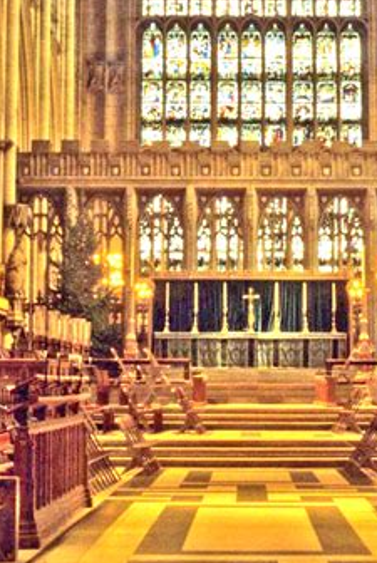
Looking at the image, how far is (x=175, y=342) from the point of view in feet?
101

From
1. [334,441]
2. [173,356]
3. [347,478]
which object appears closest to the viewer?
[347,478]

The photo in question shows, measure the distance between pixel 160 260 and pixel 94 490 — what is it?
61.2ft

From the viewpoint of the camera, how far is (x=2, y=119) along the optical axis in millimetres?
29908

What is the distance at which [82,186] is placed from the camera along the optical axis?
31.0 meters

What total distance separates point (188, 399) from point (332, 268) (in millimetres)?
10364

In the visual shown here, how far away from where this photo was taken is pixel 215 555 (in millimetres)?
8878

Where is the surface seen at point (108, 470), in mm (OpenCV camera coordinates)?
(-892, 2095, 15372)

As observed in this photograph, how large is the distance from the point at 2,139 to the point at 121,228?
138 inches

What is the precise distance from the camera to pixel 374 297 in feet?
101

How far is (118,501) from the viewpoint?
12.5 meters

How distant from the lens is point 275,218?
31.5 m

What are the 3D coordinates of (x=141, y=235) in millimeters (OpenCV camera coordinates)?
(-1092, -1076, 31814)

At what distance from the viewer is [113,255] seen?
30112 millimetres

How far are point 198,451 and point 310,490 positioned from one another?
3977 mm

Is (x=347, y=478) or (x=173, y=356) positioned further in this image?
(x=173, y=356)

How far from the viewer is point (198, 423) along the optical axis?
20411 mm

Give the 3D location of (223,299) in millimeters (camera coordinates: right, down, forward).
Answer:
(793, 394, 30736)

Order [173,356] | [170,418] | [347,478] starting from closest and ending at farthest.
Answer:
1. [347,478]
2. [170,418]
3. [173,356]

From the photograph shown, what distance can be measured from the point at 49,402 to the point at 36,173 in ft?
68.1

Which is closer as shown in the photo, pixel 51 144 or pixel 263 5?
pixel 51 144

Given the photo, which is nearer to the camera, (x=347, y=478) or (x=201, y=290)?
(x=347, y=478)

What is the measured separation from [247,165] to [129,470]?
15.9m
